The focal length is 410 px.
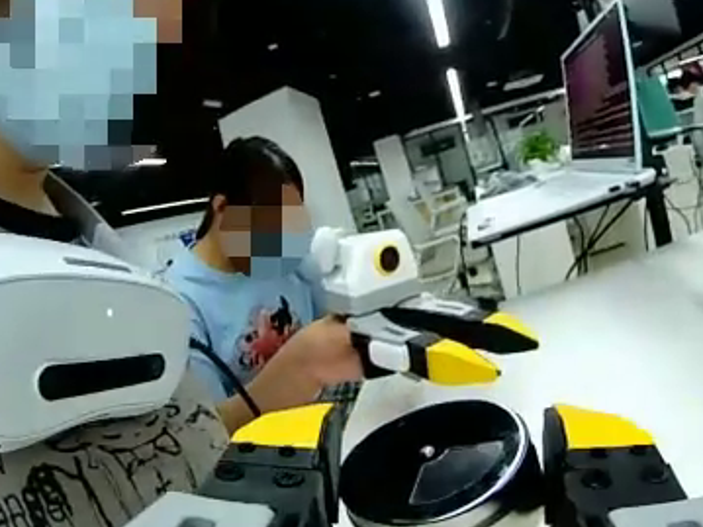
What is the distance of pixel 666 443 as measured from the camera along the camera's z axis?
182 mm

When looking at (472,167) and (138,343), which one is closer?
(138,343)

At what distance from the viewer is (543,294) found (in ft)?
1.733

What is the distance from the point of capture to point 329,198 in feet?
17.352

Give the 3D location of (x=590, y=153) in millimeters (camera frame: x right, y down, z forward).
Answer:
(407, -188, 608)

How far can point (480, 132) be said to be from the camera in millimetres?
4700

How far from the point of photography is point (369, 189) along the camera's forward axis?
5.617 metres

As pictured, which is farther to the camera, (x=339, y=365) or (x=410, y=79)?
(x=410, y=79)

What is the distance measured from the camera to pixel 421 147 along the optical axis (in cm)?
517.6

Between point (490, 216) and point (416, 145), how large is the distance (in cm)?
489.2

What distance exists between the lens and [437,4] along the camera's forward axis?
3210 mm

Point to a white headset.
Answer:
[38, 345]

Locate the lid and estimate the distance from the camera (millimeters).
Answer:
(445, 477), 94 millimeters

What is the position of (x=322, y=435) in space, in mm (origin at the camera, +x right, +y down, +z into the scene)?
(-9, 42, 96)

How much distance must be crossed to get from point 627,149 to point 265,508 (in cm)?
56.9

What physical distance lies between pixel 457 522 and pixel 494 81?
5356mm

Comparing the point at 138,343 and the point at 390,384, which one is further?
the point at 390,384

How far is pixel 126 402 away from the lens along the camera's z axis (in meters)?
0.188

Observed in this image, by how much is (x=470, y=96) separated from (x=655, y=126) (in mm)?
3674
